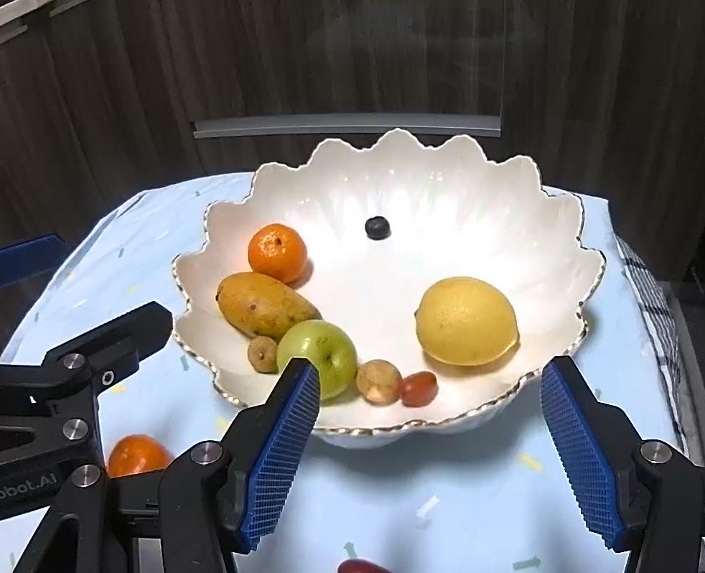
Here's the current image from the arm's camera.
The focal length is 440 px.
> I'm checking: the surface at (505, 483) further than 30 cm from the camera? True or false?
false
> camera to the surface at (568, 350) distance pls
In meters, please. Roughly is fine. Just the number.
0.20
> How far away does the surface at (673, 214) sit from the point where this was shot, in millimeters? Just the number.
649
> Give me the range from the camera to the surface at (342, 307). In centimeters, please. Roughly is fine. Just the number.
33
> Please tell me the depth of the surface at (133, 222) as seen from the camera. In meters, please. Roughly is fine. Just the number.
0.46
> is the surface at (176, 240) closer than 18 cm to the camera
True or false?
false
